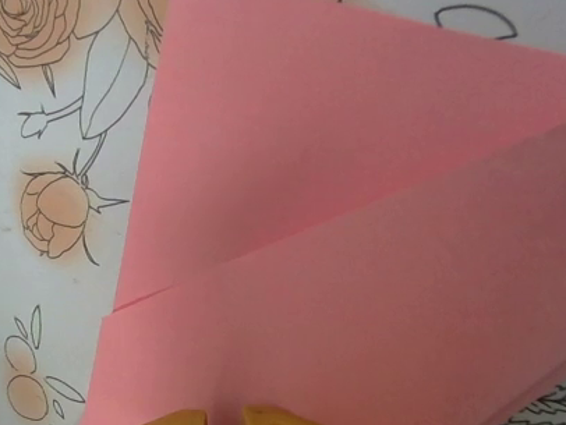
Nearer to camera: the point at (x=508, y=248), or the point at (x=112, y=201)?
The point at (x=508, y=248)
Nearer to camera: the point at (x=541, y=297), or the point at (x=60, y=201)?
The point at (x=541, y=297)
Nearer to camera: the point at (x=561, y=106), or the point at (x=135, y=202)?
The point at (x=561, y=106)
From the camera, how far is the point at (x=319, y=205)?
About 3.1 inches
Give me the direct distance from the point at (x=319, y=205) to the point at (x=112, y=201).
About 1.6 inches
